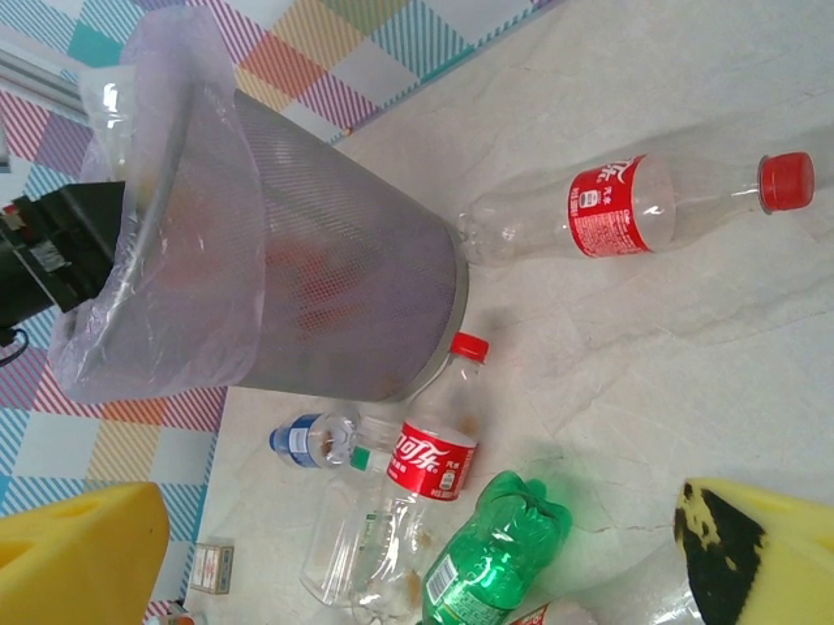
Does a leftward nudge carry the red cap at column 786, row 179 toward the centre or away from the centre of the image?
Answer: toward the centre
If a cloth is pulled across the picture starting from the right edge, which gets covered first: the green bottle at column 478, row 580 or the red cap at column 786, row 179?
Answer: the red cap
Discarding the one that sits higher in the picture, which of the green bottle at column 478, row 580 or the red cap at column 786, row 179 is kept?
Answer: the green bottle
